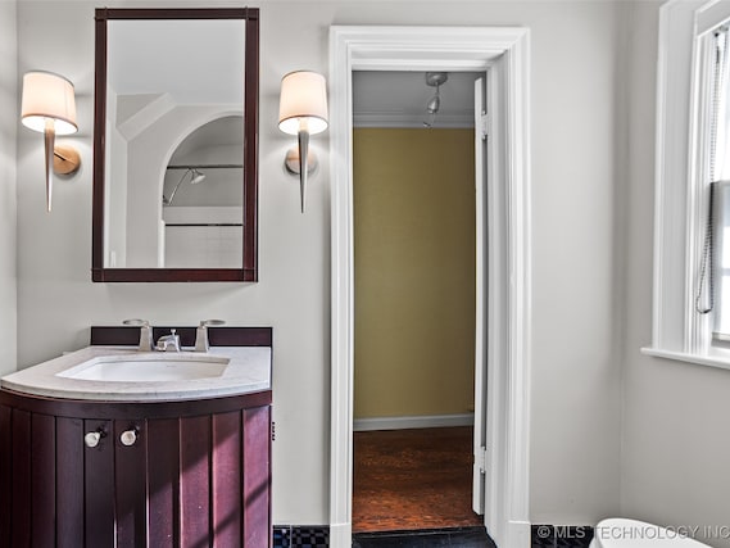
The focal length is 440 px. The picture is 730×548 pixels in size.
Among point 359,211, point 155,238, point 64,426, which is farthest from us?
point 359,211

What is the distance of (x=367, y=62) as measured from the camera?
1.80 metres

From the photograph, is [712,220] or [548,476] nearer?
[712,220]

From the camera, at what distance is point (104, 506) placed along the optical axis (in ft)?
3.66

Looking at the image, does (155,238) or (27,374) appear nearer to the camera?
(27,374)

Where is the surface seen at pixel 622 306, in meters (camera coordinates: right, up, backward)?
(1.06, -0.13, -1.82)

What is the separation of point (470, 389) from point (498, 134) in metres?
2.14

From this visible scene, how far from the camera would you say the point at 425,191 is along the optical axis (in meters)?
3.34

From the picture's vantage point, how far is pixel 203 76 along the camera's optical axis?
1.71 metres

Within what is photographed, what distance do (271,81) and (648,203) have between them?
1537mm

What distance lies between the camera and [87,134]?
1.72 m

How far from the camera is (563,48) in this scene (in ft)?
5.91

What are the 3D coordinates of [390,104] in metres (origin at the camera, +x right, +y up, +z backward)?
(0.18, 1.20, -3.12)

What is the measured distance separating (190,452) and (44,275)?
1.09m

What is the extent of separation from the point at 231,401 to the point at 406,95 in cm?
243

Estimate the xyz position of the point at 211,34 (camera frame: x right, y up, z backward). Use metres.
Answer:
(-0.60, 0.94, -1.72)

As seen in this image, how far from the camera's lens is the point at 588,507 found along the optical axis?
182cm

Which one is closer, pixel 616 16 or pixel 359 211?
pixel 616 16

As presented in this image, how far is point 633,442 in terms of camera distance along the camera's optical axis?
5.80ft

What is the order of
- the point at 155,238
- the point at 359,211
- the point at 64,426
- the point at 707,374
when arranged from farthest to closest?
the point at 359,211, the point at 155,238, the point at 707,374, the point at 64,426

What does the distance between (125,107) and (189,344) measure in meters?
0.95

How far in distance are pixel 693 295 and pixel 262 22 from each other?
189 cm

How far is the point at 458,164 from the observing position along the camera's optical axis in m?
3.38
